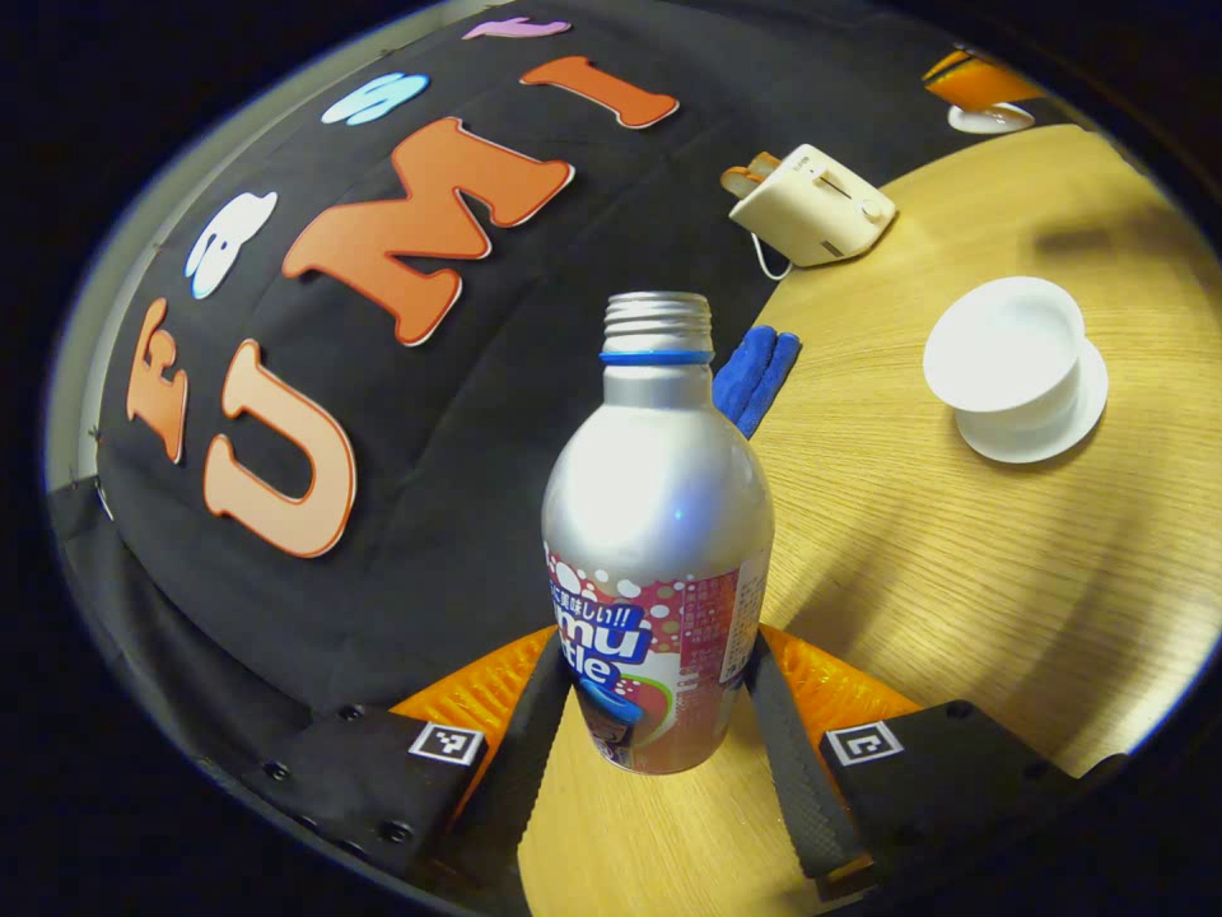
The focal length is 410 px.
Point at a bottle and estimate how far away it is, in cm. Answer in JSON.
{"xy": [657, 504], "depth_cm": 8.2}
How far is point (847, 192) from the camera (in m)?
0.311
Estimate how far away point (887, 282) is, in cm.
29.7
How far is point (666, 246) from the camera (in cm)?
44.4
